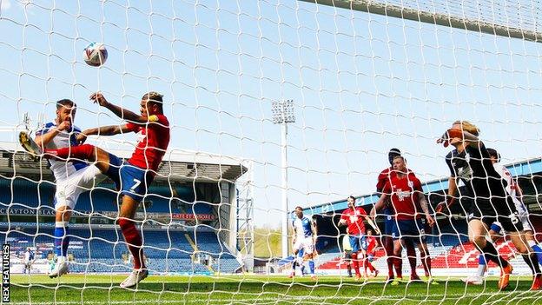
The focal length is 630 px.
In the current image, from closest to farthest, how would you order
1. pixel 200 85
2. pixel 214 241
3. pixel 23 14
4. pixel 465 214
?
pixel 23 14, pixel 200 85, pixel 465 214, pixel 214 241

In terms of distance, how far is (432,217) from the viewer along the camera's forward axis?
787cm

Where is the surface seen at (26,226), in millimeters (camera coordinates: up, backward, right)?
(-3715, -31922, -12304)

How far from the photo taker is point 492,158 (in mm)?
6555

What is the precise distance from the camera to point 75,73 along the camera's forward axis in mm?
4230

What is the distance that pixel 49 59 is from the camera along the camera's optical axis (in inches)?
163

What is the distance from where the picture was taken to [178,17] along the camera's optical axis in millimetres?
5035

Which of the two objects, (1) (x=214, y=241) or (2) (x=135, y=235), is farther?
(1) (x=214, y=241)

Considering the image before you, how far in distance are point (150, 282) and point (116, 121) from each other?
406 centimetres

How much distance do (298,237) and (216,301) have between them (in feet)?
20.0

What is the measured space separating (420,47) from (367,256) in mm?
7158

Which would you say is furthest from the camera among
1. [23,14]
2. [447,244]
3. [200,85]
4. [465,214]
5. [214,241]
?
[214,241]

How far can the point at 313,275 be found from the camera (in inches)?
523

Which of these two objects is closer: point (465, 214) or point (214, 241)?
point (465, 214)

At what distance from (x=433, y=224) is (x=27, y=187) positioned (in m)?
27.5

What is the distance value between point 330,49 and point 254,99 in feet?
3.64

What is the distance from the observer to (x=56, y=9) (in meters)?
4.30

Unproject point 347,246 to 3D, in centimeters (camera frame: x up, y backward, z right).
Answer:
(-192, -1296, 157)

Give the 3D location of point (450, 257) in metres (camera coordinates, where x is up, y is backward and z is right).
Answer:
(-3.73, -22.52, 6.37)

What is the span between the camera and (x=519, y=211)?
7000 mm

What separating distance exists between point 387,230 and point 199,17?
4.11 m

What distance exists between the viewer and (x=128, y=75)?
15.1ft

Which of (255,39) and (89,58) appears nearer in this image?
(89,58)
